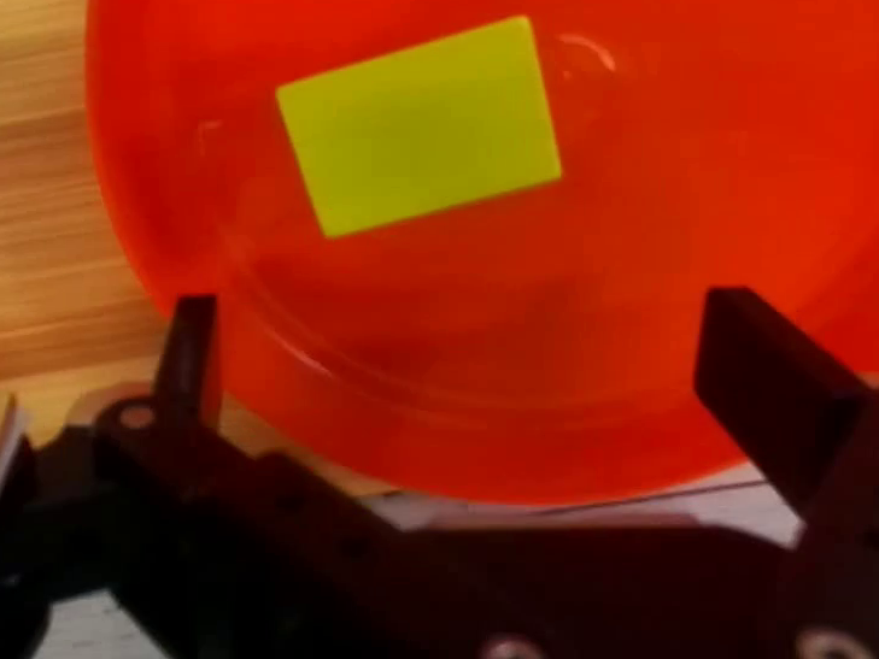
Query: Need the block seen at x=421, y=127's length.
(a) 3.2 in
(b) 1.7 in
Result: b
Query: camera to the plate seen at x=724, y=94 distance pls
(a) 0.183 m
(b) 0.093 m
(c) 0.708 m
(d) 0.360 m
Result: a
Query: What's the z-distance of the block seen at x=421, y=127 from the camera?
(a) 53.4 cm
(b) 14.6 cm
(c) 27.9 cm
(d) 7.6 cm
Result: b
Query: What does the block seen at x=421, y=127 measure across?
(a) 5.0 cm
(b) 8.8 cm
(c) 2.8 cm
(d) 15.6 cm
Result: c
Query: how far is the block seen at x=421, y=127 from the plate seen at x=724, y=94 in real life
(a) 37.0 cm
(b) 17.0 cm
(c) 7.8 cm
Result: c
